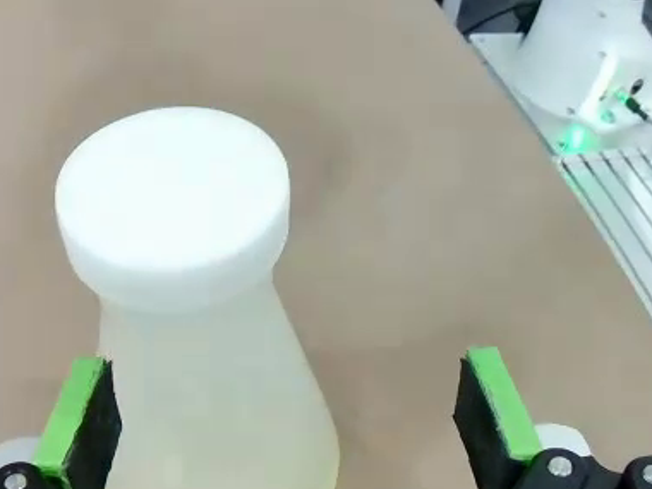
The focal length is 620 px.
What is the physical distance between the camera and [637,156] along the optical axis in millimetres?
648

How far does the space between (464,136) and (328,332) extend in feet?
0.623

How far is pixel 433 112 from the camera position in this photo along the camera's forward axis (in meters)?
0.438

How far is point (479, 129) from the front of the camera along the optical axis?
43.0 cm

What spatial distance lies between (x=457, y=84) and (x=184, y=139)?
0.371 meters

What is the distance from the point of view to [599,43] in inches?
23.25

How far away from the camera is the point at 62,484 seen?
101 mm

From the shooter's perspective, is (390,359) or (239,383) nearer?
(239,383)

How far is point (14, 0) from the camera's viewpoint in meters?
0.517

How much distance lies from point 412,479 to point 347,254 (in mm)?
131

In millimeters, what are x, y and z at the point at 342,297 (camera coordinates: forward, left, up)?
(325, -9, -28)

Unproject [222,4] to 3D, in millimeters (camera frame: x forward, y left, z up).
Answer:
(524, 92, 215)

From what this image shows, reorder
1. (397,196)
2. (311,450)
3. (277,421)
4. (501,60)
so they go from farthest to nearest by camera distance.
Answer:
1. (501,60)
2. (397,196)
3. (311,450)
4. (277,421)

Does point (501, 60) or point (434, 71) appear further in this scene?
point (501, 60)

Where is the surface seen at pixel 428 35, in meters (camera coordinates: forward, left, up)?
(0.512, -0.090, 0.179)

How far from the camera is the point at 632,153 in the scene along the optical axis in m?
0.648

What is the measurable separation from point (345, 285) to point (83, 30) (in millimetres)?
336

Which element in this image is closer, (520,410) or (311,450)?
(520,410)

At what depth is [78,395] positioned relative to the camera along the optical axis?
0.394ft

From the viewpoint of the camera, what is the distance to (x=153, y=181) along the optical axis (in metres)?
0.124

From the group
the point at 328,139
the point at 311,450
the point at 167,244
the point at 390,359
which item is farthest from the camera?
the point at 328,139

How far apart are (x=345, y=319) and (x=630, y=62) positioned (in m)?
0.505

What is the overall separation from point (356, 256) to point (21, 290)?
0.604ft
